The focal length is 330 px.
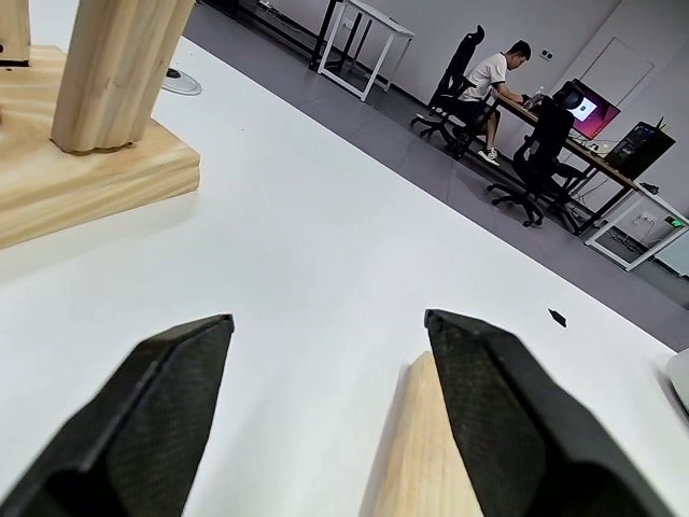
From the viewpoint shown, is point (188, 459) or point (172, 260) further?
point (172, 260)

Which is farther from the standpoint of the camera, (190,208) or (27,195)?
(190,208)

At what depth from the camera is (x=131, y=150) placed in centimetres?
18.8

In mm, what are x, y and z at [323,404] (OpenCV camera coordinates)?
(-7, 57, 158)

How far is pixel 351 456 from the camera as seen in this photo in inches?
5.76

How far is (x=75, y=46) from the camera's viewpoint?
14.1 centimetres

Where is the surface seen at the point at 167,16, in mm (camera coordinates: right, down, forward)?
(-80, -127, 152)

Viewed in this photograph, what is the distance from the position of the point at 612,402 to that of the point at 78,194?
0.401m

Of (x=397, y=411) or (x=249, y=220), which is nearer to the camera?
(x=397, y=411)

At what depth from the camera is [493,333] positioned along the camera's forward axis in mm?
70

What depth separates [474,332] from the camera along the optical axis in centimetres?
7.2

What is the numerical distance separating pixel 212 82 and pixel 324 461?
0.386m

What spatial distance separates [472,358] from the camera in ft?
0.232

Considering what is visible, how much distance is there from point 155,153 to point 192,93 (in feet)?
0.555

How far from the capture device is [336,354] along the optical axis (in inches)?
7.16

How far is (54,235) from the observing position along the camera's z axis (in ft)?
0.529

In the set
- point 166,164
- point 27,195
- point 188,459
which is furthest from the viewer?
point 166,164

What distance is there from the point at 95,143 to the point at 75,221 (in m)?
0.042

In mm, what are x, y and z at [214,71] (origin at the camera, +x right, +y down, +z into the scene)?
(-141, -247, 374)

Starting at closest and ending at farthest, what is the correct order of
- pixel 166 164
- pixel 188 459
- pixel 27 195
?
pixel 188 459
pixel 27 195
pixel 166 164

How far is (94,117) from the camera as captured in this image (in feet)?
0.529

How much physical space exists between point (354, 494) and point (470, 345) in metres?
0.100

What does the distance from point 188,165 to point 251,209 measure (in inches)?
1.90
